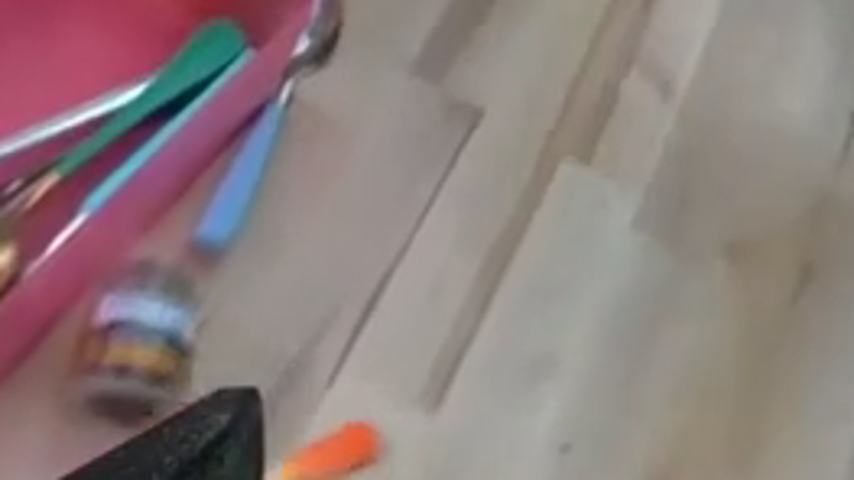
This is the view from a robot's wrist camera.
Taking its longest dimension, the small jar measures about 0.057 m.
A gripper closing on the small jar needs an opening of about 0.037 m.
